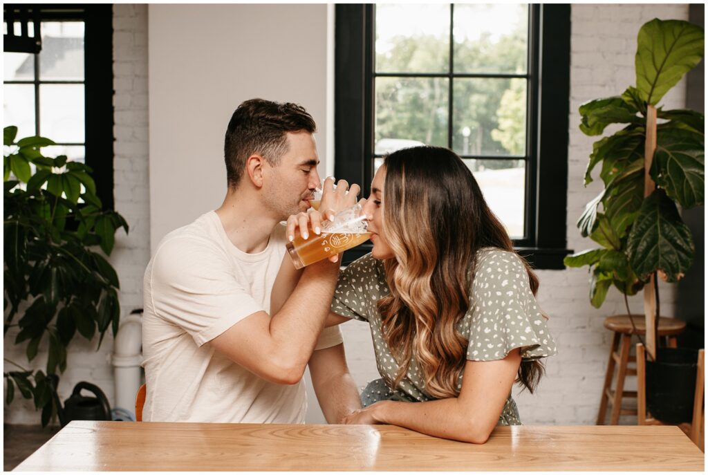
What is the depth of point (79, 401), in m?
2.842
